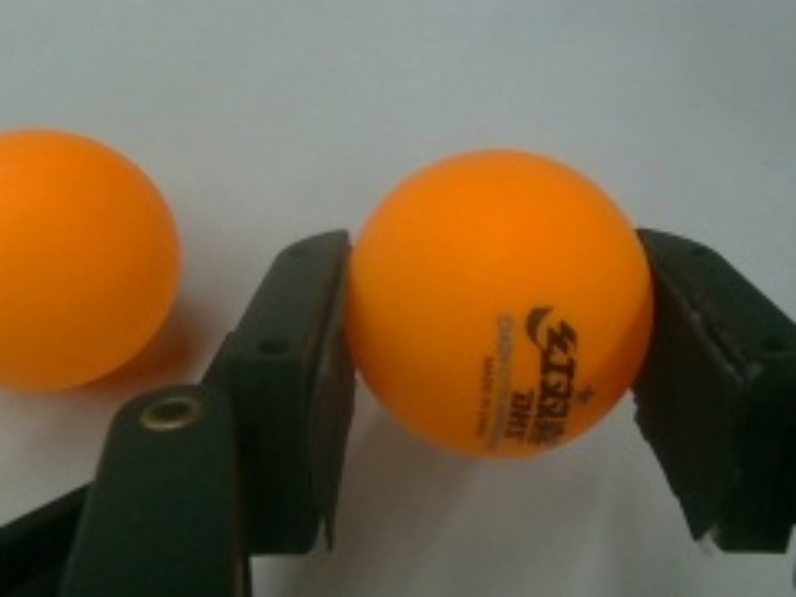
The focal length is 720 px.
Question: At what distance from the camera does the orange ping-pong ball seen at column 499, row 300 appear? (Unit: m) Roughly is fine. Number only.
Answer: 0.07

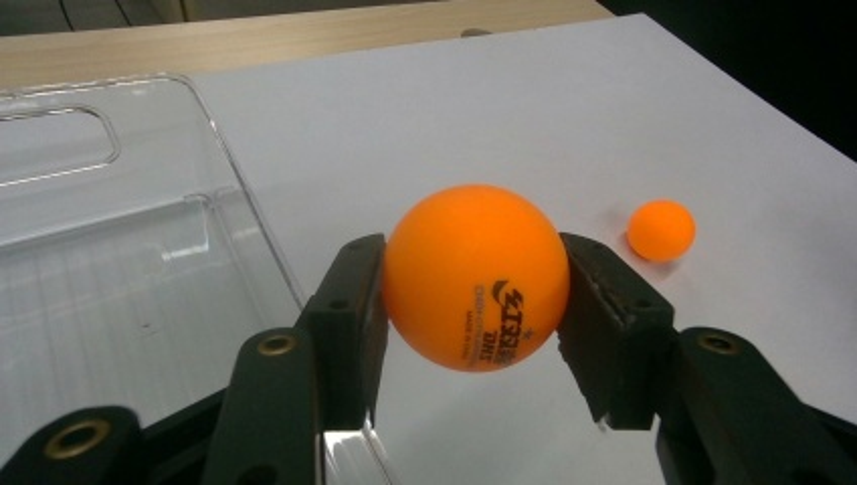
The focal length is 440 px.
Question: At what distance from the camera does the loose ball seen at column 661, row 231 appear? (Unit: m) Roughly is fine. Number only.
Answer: 0.27

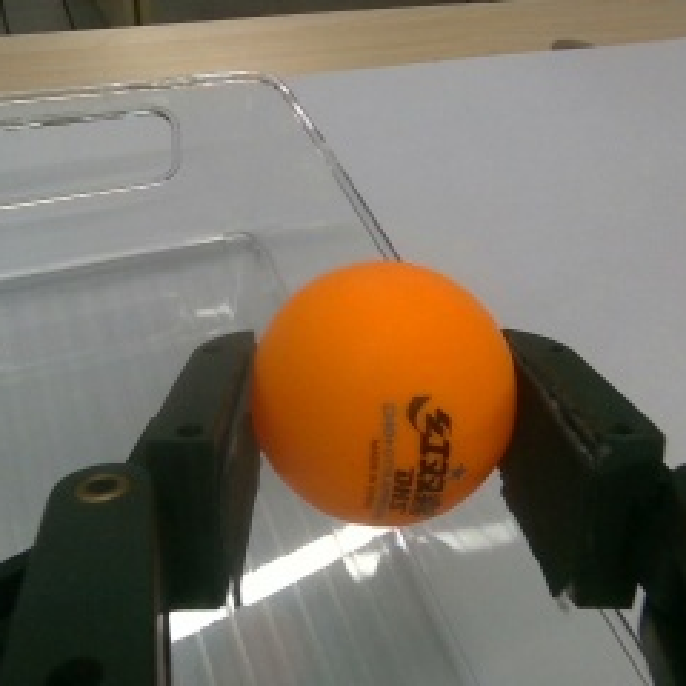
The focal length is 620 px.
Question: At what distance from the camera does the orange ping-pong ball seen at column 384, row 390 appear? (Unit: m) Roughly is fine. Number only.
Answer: 0.07

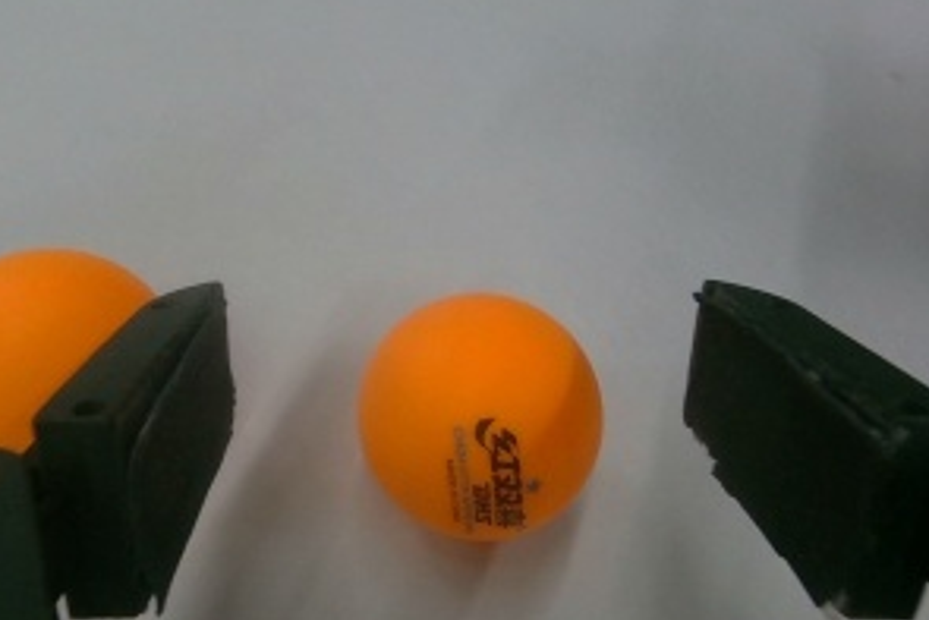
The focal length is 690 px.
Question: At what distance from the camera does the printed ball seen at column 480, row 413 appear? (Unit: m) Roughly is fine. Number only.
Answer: 0.10

